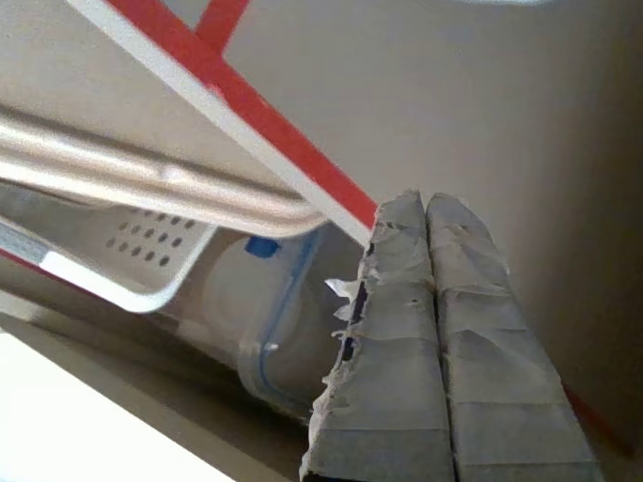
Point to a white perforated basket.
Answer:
(147,255)

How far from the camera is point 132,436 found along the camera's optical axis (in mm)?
748

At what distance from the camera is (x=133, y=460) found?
2.468ft

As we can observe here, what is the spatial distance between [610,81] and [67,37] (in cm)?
29.9

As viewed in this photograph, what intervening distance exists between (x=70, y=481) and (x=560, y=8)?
68.7cm

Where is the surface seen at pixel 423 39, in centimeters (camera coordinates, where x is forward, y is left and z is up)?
(22.4, -3.8, 7.4)

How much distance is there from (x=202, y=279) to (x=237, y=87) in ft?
1.247

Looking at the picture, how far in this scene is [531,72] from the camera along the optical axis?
287mm

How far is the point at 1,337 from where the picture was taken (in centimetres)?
62.5

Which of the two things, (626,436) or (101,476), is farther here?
(101,476)

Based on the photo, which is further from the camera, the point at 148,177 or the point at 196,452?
the point at 196,452

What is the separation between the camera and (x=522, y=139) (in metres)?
0.291

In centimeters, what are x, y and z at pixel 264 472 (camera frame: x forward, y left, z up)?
(31.2, 2.9, -11.9)

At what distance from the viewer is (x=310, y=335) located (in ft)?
1.607

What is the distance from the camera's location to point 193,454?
1.135 feet

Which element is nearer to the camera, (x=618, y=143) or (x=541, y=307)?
(x=541, y=307)

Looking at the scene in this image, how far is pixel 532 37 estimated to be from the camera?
282 millimetres

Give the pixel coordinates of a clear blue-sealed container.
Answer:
(269,319)

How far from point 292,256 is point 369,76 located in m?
0.288
